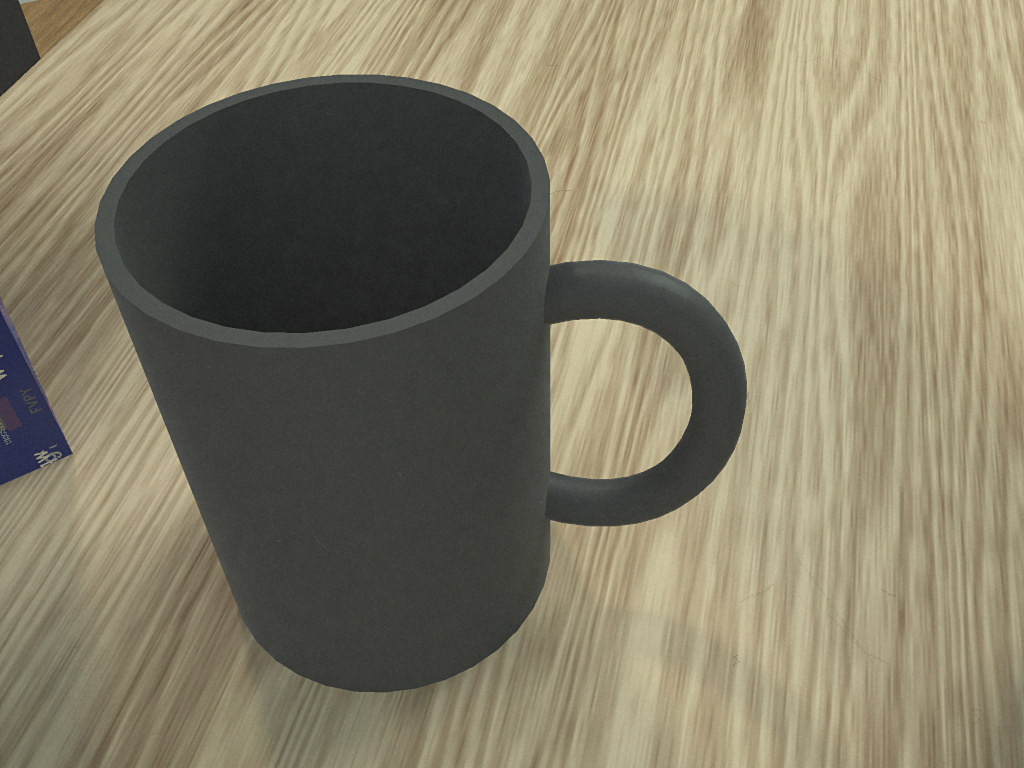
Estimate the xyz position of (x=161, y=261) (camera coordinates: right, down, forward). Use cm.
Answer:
(-6.3, -2.2, 19.0)

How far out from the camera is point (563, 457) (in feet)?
0.858

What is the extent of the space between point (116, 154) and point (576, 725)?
255 millimetres

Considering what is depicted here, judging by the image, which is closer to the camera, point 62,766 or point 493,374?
point 493,374

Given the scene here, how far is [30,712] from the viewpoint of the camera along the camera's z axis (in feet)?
0.716

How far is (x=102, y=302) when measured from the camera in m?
0.307

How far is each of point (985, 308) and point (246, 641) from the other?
0.706ft

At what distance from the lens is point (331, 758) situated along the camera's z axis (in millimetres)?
210

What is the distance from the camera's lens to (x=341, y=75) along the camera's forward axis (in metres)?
0.198

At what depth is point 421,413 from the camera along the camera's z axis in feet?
0.533

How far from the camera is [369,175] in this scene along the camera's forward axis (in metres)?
0.210

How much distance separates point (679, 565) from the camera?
239 millimetres

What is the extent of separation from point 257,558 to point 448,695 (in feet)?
0.176

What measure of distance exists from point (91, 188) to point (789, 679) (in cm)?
26.5

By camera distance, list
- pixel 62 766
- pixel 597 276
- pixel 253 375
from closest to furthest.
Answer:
pixel 253 375
pixel 597 276
pixel 62 766

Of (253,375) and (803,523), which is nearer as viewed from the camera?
(253,375)

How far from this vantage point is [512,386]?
0.175 m

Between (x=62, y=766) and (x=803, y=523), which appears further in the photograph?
(x=803, y=523)

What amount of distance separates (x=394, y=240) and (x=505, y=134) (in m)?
0.047

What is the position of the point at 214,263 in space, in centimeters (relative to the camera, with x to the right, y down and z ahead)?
(-5.8, -2.4, 20.6)

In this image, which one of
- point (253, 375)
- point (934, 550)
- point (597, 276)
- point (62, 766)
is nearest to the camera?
point (253, 375)

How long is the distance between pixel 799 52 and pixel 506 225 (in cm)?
24.2

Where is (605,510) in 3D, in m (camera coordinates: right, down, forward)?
(0.019, 0.026, 0.217)
